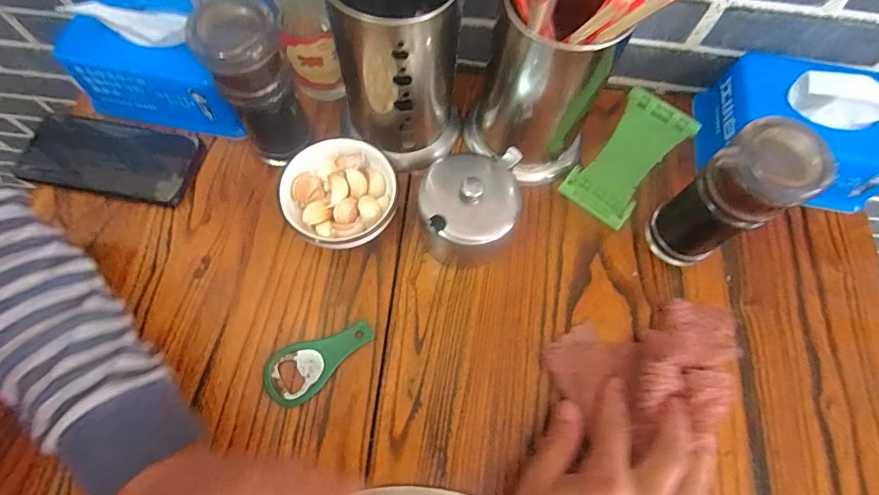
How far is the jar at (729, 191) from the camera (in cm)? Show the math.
Opposite edges: (645, 237), (823, 139)
Physical size ≈ 15.9 cm
Size in the image = √((823 − 645)² + (237 − 139)²) = 203 px
Focal length ≈ 440 px
Depth = focal length × physical size / size in the image = 440 × 15.9 / 203 = 34.5 cm
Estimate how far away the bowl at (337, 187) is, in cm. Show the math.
Opposite edges: (278, 194), (397, 194)
Physical size ≈ 10.5 cm
Size in the image = 397 − 278 = 119 px
Depth = focal length × physical size / size in the image = 440 × 10.5 / 119 = 38.8 cm
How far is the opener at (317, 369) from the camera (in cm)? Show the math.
Opposite edges: (269, 398), (366, 321)
Physical size ≈ 10.1 cm
Size in the image = √((366 − 269)² + (398 − 321)²) = 124 px
Depth = focal length × physical size / size in the image = 440 × 10.1 / 124 = 35.8 cm
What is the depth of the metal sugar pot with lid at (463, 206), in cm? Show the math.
Opposite edges: (467, 152), (467, 266)
Physical size ≈ 9.5 cm
Size in the image = 266 − 152 = 114 px
Depth = focal length × physical size / size in the image = 440 × 9.5 / 114 = 36.7 cm
